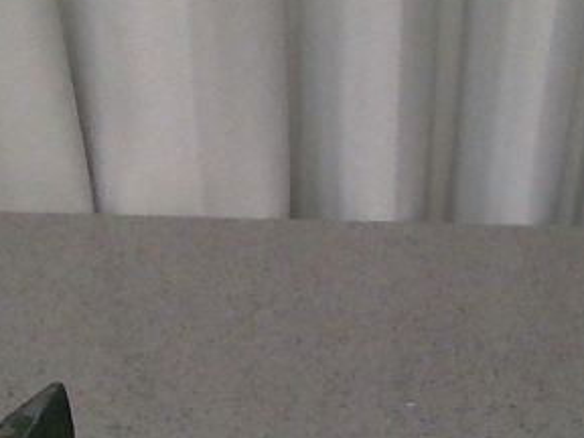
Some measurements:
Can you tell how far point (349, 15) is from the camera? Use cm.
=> 63.3
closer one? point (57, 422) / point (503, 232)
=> point (57, 422)
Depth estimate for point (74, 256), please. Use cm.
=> 67.0
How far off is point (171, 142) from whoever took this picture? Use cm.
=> 69.3
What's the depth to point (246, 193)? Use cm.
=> 71.4
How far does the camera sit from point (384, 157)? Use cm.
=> 69.0
